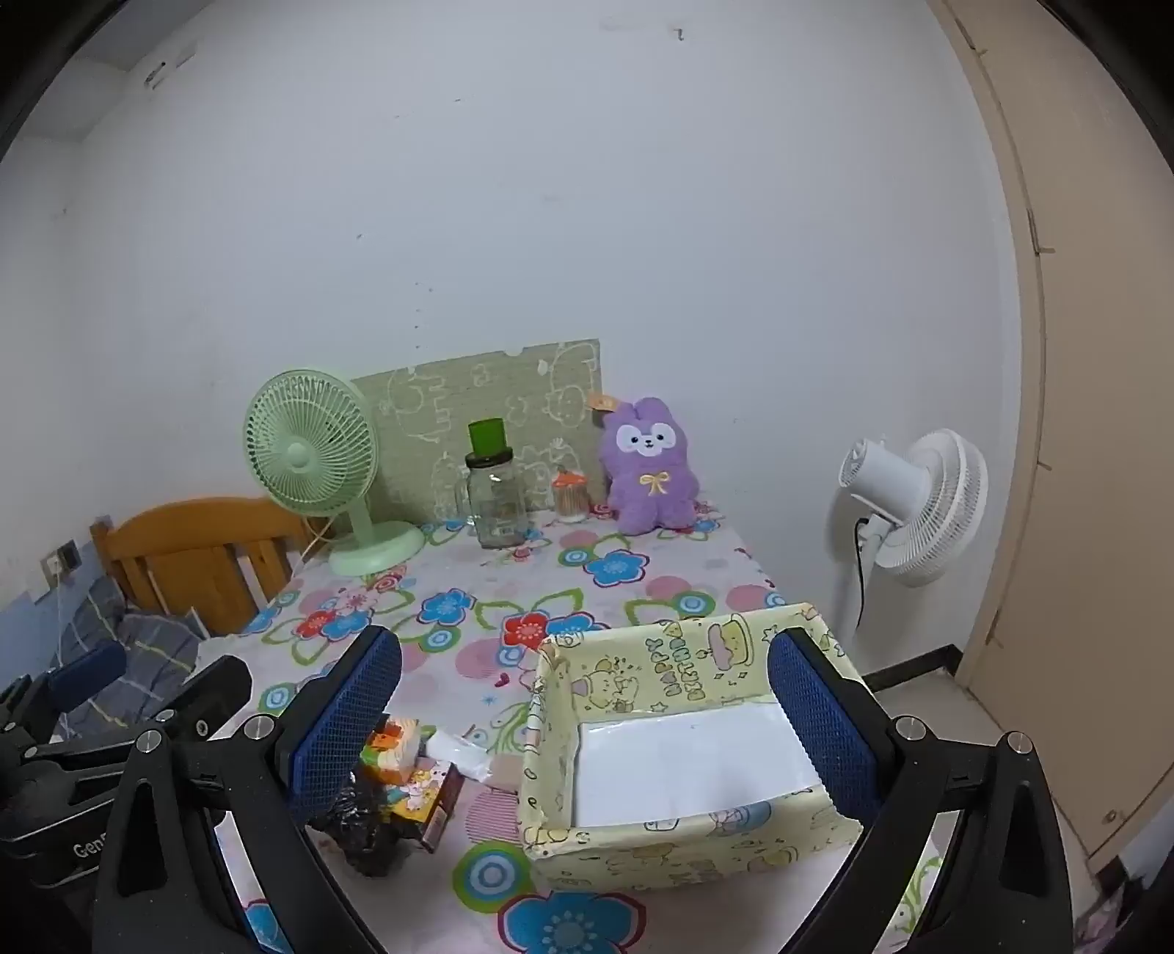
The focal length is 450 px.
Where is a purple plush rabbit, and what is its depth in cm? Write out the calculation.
Position in the image: (646, 448)
Edge pixels: (608, 473), (686, 459)
Span in pixels = √((686 − 608)² + (473 − 459)²) = 79 px
Physical span ≈ 11.9 cm
Depth = focal length × physical span / span in pixels = 450 × 11.9 / 79 = 67.8 cm
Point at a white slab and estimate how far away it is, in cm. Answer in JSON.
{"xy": [687, 763], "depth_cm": 27.5}
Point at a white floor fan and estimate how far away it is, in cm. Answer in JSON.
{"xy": [927, 498], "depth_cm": 59.1}
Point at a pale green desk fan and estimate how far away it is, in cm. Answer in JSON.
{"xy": [312, 442], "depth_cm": 50.9}
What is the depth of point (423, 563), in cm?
64.0
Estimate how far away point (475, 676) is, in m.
0.404
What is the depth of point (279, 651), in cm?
44.8
